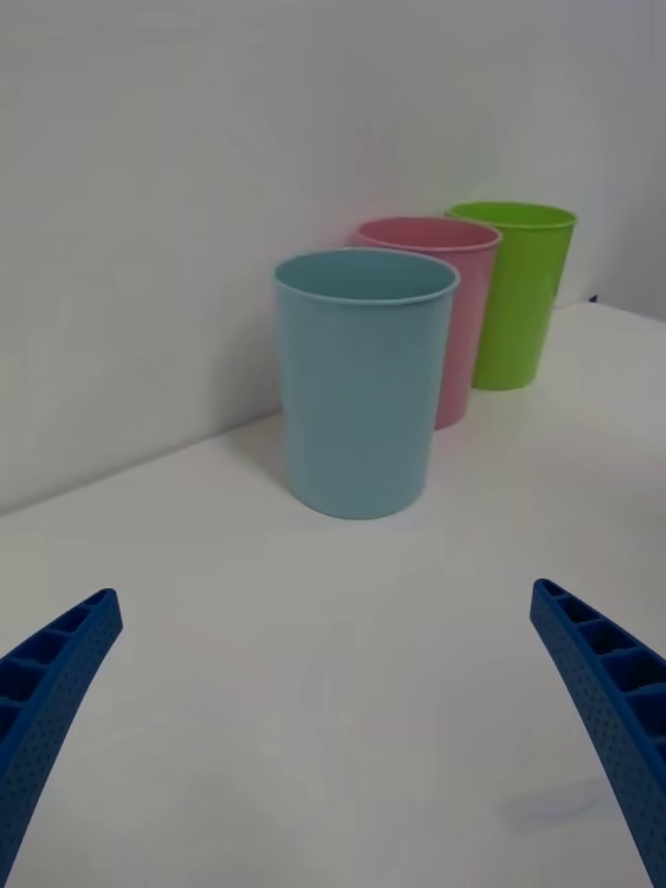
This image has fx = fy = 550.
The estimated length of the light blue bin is 26.6 cm.
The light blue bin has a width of 14.3 cm.
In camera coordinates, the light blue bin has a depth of 44.2 cm.
